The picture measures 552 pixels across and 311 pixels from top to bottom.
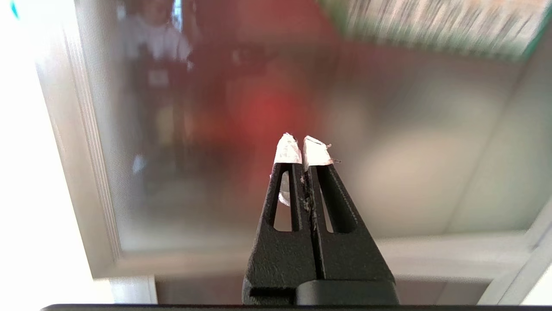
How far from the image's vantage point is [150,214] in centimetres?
35.8

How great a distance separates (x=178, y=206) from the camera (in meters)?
0.346

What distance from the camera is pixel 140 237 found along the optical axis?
0.378 meters

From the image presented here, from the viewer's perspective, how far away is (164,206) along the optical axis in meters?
0.348

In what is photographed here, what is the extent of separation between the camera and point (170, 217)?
36.1 centimetres

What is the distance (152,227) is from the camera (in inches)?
14.59

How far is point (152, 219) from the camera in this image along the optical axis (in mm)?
363

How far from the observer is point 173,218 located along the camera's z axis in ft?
1.192
